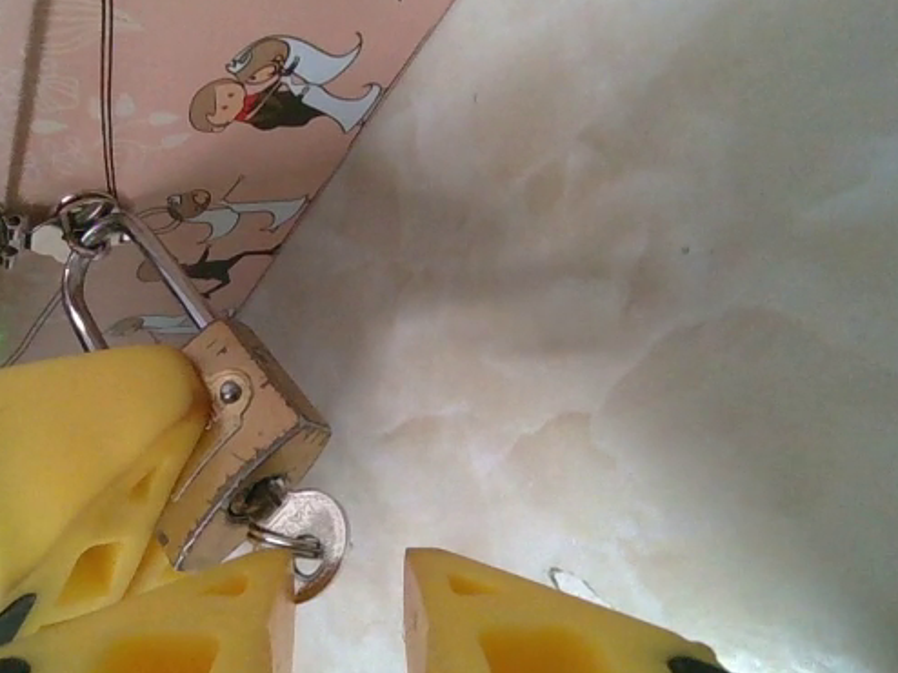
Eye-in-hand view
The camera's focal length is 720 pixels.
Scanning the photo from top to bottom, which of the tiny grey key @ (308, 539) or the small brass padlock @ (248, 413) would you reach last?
The tiny grey key.

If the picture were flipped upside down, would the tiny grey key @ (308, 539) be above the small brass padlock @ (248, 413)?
Yes.

